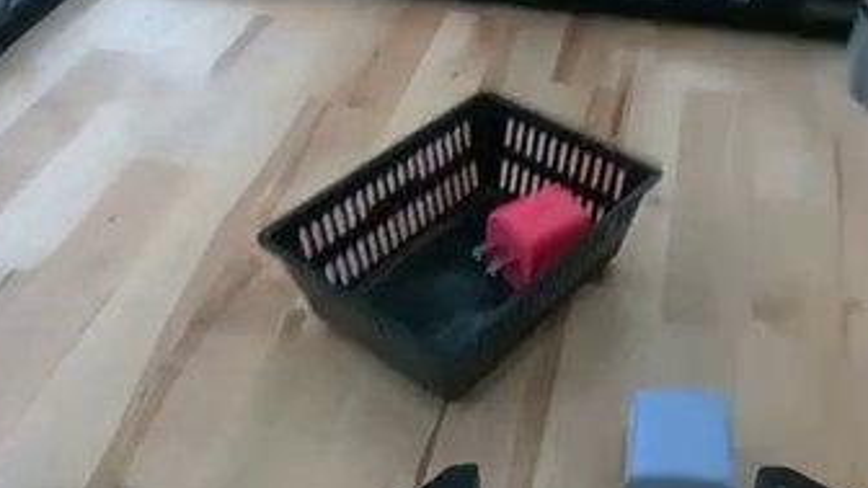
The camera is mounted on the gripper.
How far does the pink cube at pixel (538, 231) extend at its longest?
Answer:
5.5 cm.
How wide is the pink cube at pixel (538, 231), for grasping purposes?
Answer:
3.6 cm.
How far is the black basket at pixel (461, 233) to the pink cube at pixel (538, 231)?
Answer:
6.2 cm.
